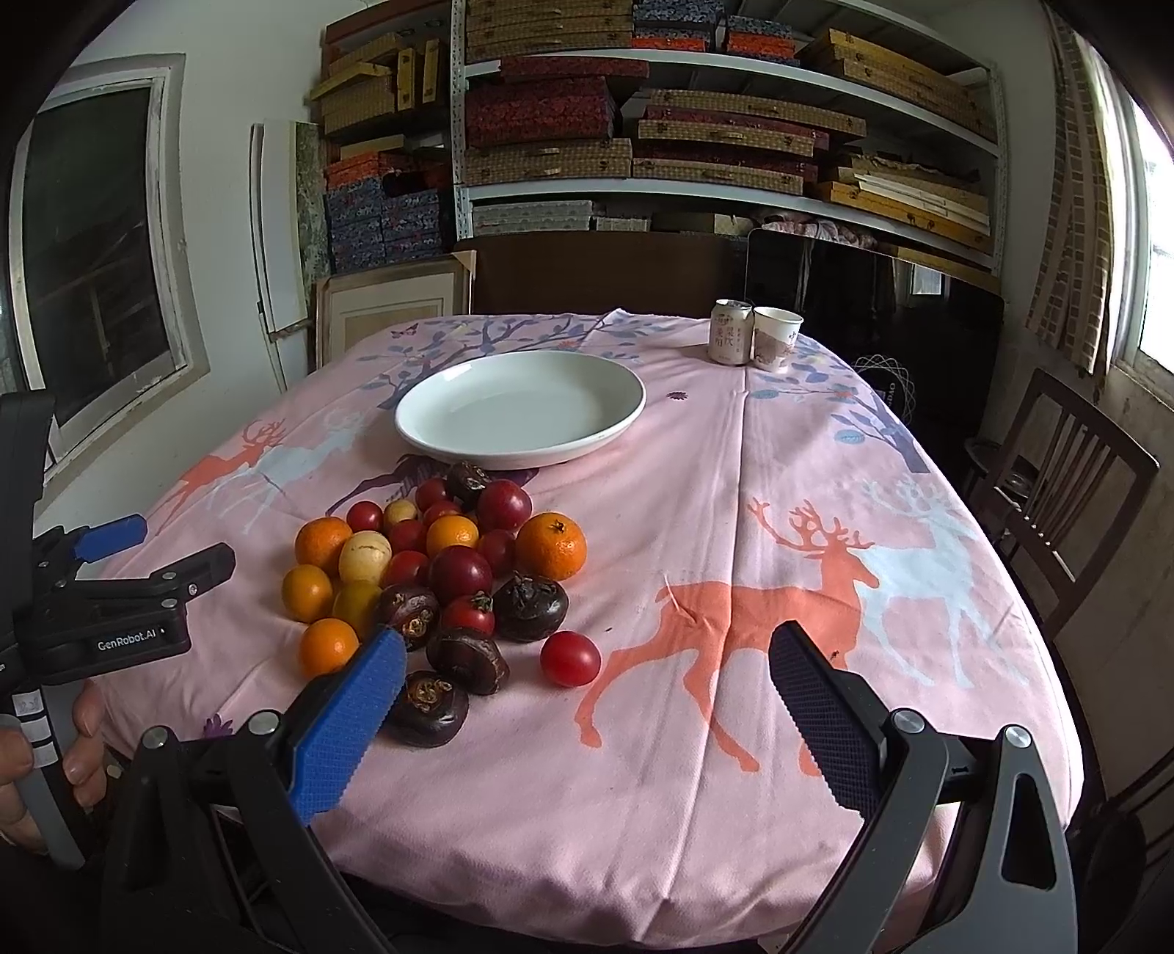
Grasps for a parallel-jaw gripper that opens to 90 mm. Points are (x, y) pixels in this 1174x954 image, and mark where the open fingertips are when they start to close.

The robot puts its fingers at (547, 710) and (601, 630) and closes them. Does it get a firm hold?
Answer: Yes

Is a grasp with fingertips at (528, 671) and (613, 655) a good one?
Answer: Yes

